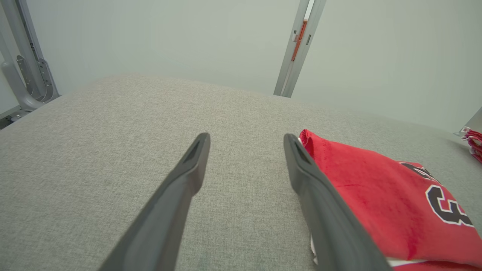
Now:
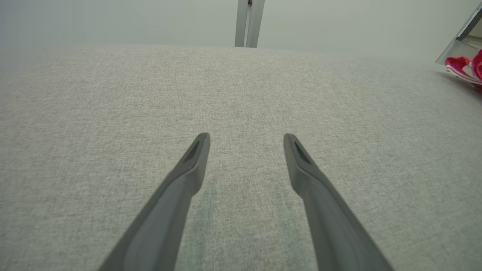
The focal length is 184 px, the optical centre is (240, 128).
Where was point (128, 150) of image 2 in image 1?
[220, 142]
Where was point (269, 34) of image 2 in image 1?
[303, 87]
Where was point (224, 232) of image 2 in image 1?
[268, 187]
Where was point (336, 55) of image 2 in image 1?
[352, 112]
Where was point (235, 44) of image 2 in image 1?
[274, 91]
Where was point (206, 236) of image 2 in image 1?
[259, 186]
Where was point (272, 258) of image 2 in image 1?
[290, 203]
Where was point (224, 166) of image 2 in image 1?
[269, 160]
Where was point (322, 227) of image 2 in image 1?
on the gripper
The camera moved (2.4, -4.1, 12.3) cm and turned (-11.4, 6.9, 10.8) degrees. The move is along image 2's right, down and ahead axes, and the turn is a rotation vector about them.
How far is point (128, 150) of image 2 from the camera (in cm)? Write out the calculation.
Match in image 1: (220, 142)
Lens distortion: small
Without the rotation = (220, 142) rotated by (11.4, -6.9, -10.8) degrees = (197, 111)
Shift in x = 197 - 128 = 69 px
Pixels from centre = 197 - 240 = -43 px
Depth = (focal length × move right - pixels from centre × move ahead) / shift = (184 × 2.4 - (-43) × 12.3) / 69 = (441.6 - (-528.9)) / 69 = 970.5 / 69 = 14.1 cm
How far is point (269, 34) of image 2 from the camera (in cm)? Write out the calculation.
Match in image 1: (303, 87)
Lens distortion: small
Without the rotation = (303, 87) rotated by (11.4, -6.9, -10.8) degrees = (270, 39)
Shift in y = 39 - 34 = 5 px, too small to triangulate
Estimated depth ≈ 62.3 cm
